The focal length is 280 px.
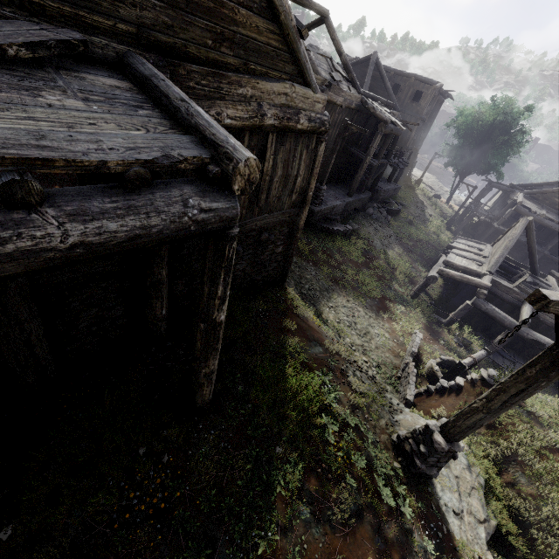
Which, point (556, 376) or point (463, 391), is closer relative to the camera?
point (556, 376)

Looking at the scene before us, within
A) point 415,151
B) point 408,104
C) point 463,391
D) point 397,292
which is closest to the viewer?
point 463,391

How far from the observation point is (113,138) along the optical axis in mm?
2346

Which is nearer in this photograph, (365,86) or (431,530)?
(431,530)

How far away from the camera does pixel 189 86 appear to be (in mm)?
4215

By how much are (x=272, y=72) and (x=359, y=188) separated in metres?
18.1

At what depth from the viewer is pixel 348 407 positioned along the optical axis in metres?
6.63

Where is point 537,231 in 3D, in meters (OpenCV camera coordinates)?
(25.86, -4.86, 28.00)

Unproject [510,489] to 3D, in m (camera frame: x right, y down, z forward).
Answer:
(5.43, 4.94, 6.57)

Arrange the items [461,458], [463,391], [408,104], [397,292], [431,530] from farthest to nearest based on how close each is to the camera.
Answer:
[408,104] → [397,292] → [463,391] → [461,458] → [431,530]

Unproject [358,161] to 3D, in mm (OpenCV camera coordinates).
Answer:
(6553, -9812, 23172)

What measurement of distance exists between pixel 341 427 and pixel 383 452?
37.7 inches

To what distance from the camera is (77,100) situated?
256cm

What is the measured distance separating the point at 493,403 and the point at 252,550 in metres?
4.46

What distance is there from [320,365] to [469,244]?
67.1ft

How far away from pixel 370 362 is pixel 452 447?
6.00m

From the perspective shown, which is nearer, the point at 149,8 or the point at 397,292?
the point at 149,8

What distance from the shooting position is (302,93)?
594 centimetres

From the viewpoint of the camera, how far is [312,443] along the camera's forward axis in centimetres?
574

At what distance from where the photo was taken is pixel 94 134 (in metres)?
2.28

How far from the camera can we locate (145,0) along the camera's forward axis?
10.9ft

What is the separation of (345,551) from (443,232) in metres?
30.1

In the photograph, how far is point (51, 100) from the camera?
240 cm
